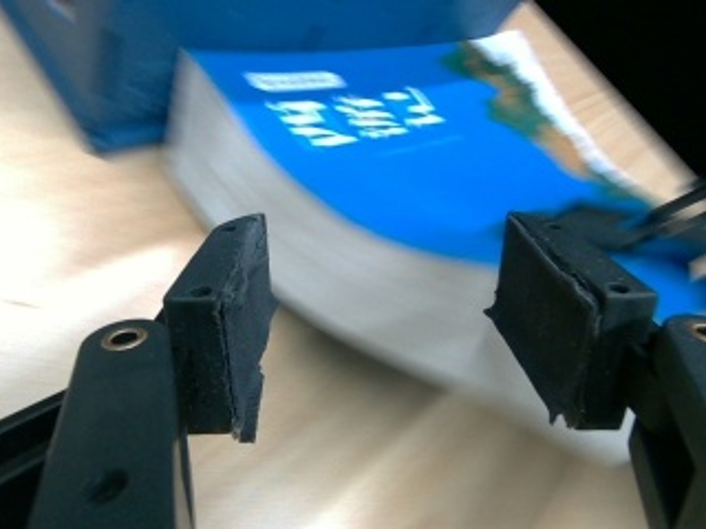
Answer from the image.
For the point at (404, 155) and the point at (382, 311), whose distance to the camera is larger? The point at (404, 155).
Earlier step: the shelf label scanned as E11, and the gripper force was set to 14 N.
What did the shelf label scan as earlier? E11
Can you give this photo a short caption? Gripper reaching towards a thick paperback
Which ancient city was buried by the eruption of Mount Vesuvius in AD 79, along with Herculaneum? Pompeii was buried by that eruption.
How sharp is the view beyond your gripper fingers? Blurry, with the cover text smeared
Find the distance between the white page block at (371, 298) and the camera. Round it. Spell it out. Sixteen centimetres.
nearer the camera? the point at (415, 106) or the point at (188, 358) The point at (188, 358).
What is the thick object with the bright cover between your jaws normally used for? It's normally used for reading.
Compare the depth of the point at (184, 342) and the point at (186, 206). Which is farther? The point at (186, 206).
